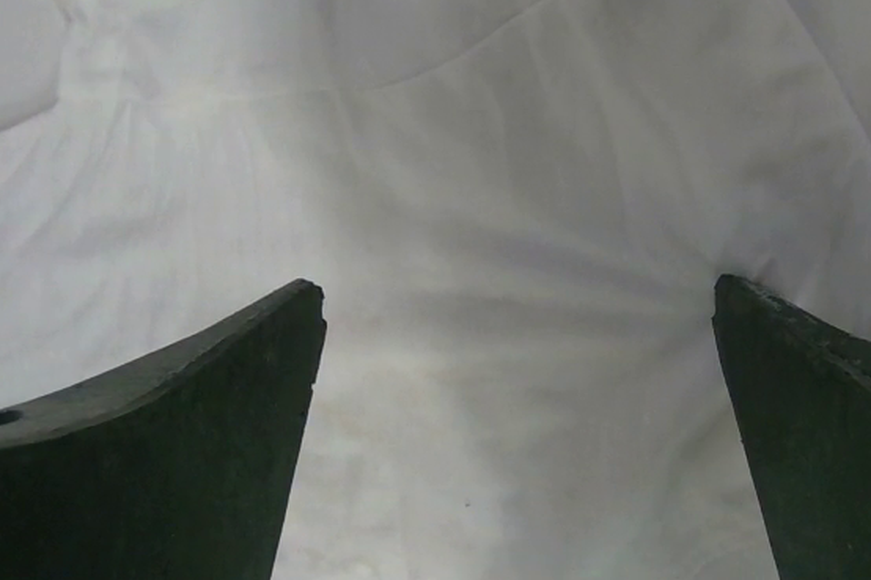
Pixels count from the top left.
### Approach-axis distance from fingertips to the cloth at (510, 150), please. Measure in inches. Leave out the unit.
1.3

